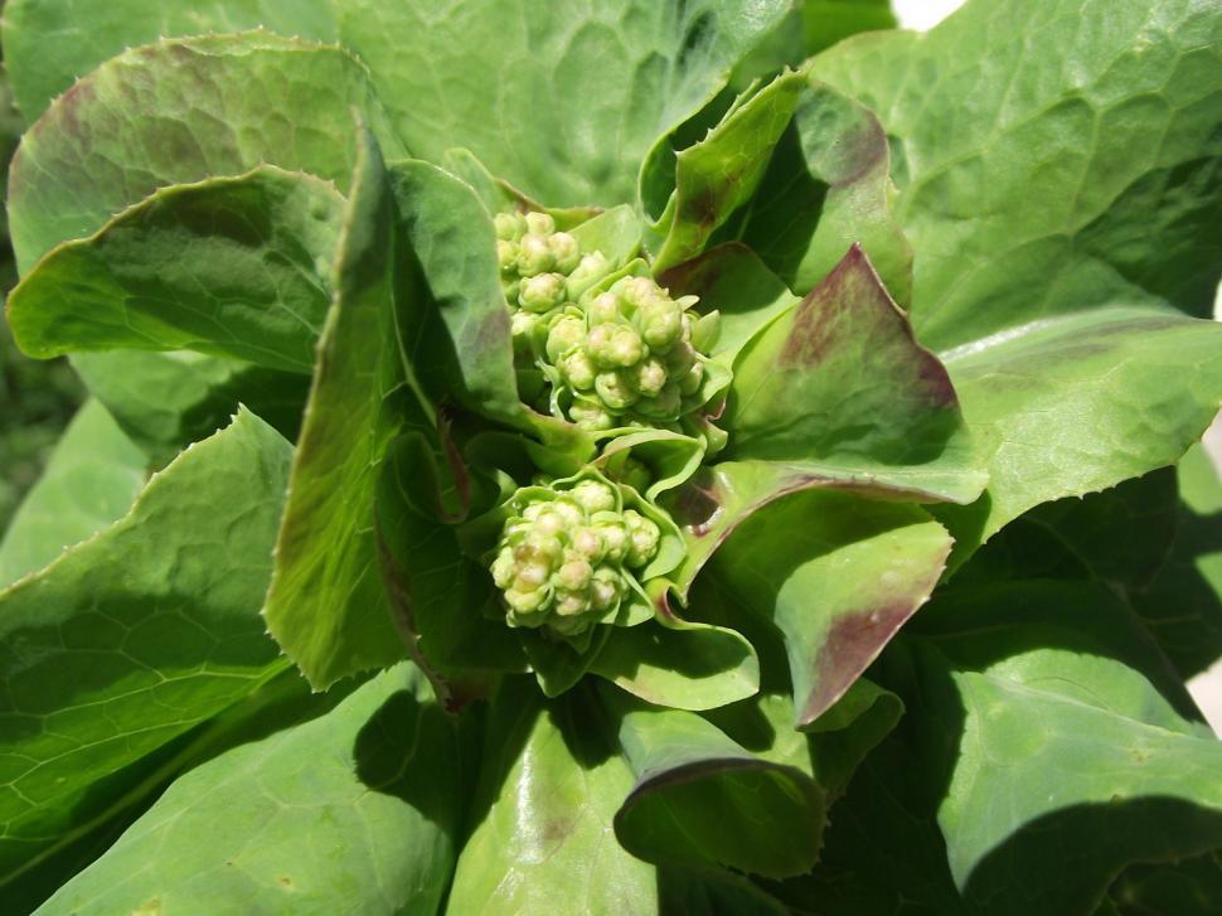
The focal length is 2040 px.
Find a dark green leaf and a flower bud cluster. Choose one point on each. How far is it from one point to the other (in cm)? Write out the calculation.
Dark green leaf: pixel (183, 127), depth ≈ 23.5 cm
Flower bud cluster: pixel (629, 355), depth ≈ 22.1 cm
Difference in the image plane ≈ 5.8 cm
Depth difference = 23.5 - 22.1 = 1.4 cm
Distance = sqrt(difference in the image plane^2 + depth difference^2) = sqrt(5.8^2 + 1.4^2) = 6.0 cm
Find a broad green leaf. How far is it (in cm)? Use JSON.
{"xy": [347, 454], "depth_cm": 20.4}
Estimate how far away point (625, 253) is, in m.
0.24
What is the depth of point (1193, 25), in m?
0.24
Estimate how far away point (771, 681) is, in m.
0.24
